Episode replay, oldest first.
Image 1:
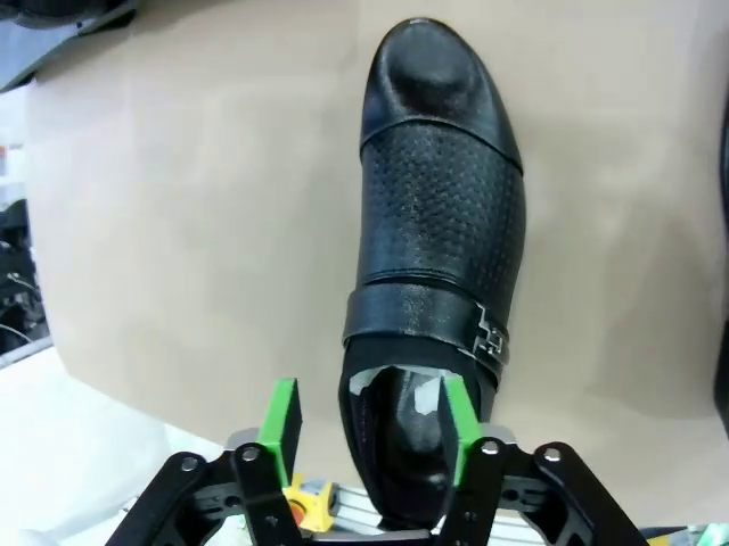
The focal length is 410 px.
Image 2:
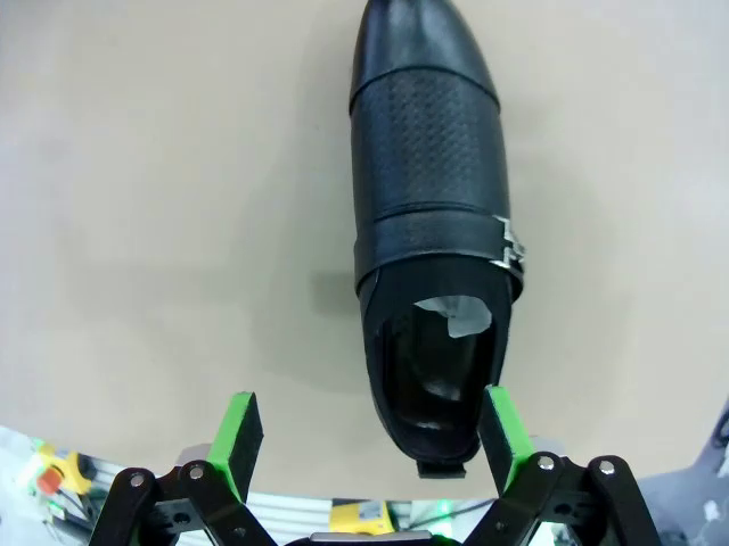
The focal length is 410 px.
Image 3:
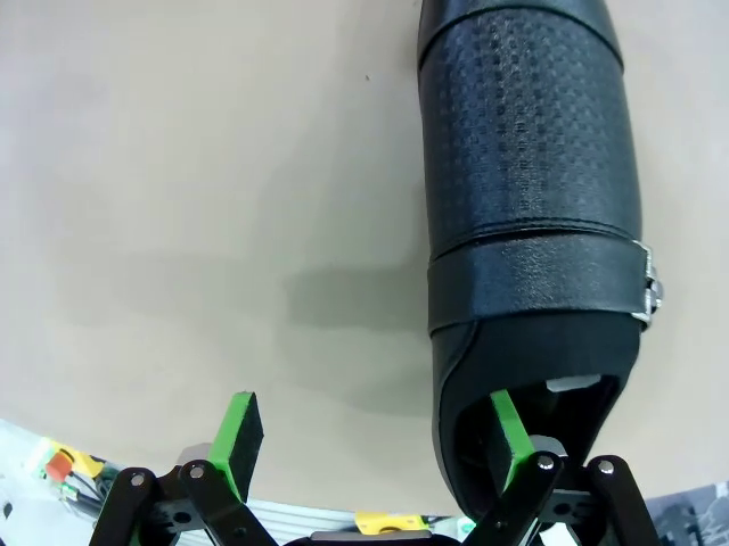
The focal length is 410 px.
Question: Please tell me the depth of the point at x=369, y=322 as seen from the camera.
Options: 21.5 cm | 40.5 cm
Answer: 21.5 cm

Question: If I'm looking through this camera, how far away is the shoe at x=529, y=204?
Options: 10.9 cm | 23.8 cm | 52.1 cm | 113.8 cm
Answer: 10.9 cm

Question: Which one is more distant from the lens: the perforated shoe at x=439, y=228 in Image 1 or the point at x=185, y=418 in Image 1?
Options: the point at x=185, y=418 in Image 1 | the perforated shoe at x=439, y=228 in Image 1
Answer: the point at x=185, y=418 in Image 1

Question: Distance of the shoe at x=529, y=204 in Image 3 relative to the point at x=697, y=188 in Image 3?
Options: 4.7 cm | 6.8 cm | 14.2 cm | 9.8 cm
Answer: 14.2 cm

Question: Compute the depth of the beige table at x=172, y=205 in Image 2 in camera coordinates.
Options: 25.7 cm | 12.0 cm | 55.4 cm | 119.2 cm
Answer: 25.7 cm

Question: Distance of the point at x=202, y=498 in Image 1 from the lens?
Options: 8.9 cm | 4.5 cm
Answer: 8.9 cm

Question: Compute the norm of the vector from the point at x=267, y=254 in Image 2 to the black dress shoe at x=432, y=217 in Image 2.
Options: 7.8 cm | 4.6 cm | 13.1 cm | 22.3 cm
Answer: 13.1 cm

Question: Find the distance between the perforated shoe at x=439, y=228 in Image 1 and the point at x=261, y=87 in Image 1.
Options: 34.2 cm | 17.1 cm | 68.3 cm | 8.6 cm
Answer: 17.1 cm

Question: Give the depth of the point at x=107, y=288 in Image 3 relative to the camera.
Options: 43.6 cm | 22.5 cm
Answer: 22.5 cm

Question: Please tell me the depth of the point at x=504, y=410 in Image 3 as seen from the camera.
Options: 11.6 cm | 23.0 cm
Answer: 11.6 cm

